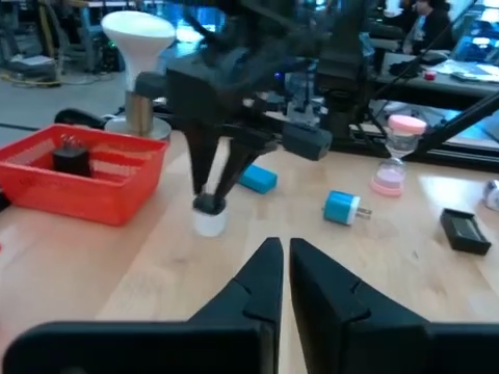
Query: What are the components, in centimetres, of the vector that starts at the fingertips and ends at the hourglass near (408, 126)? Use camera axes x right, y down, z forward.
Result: (17.6, -9.6, 29.0)
